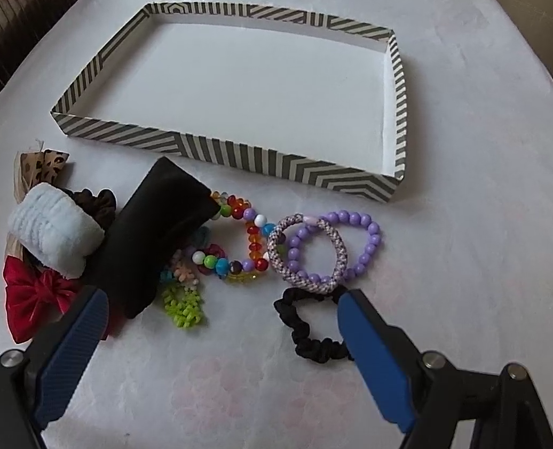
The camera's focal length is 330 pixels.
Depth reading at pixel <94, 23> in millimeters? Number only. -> 385
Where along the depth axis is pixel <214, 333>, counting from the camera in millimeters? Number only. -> 214
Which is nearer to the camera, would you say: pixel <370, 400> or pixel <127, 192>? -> pixel <370, 400>
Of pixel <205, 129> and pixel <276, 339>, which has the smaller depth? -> pixel <276, 339>
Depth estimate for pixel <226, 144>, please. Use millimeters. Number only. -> 239
